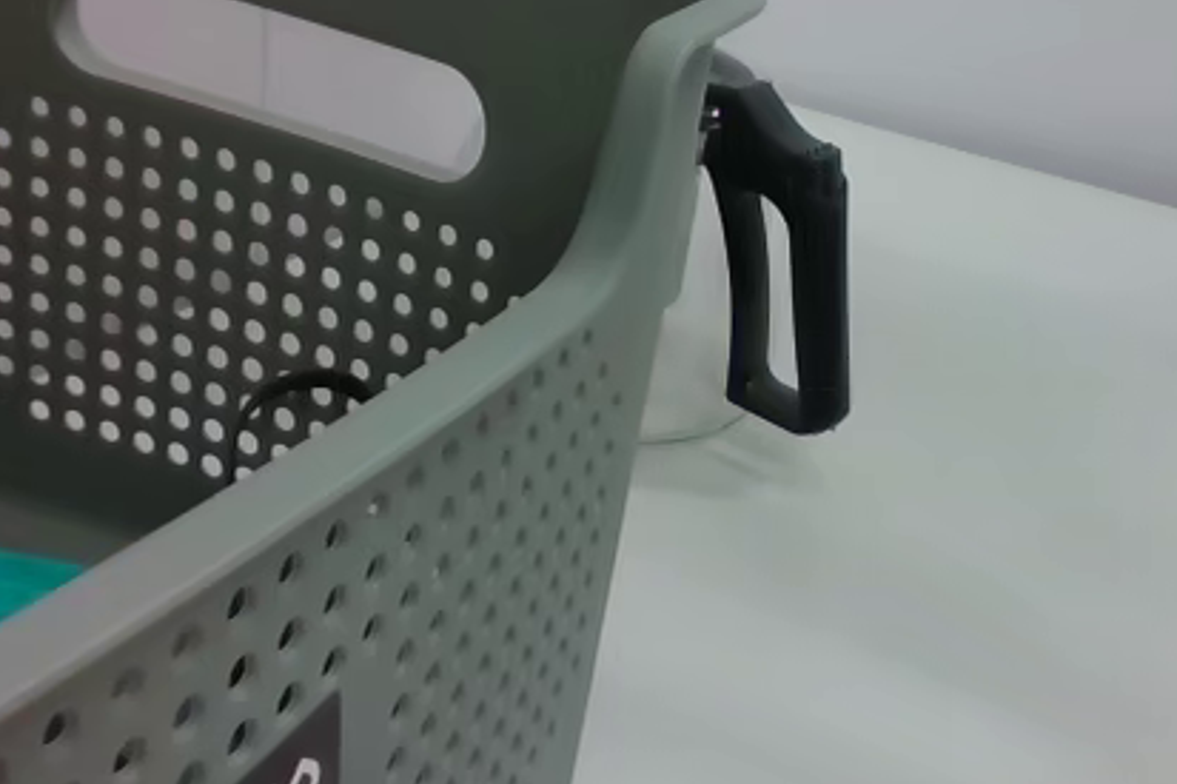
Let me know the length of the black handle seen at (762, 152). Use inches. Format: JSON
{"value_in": 4.4}
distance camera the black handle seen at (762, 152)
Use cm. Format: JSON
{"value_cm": 52.7}
